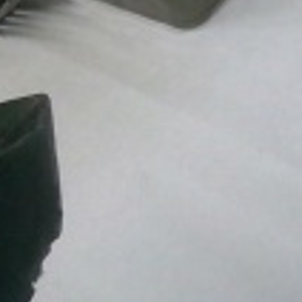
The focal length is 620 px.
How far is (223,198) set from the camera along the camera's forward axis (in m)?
0.207

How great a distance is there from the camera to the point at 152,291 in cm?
19.6

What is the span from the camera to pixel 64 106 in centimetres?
26.0

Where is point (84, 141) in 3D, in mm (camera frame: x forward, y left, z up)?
(244, 24, 4)

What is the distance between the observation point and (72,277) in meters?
0.209

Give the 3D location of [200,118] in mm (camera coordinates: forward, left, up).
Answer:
(232, -19, 12)

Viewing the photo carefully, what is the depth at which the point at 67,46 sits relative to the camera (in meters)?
0.284

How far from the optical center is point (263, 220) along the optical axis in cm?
19.6

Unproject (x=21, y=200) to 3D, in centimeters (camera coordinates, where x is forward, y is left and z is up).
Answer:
(8.7, 1.6, -0.6)

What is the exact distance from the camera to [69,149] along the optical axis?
0.245 m

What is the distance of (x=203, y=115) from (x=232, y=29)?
1.86 inches

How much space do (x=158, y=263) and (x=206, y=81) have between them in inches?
3.03

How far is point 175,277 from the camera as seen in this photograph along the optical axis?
0.641ft

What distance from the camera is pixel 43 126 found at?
91mm
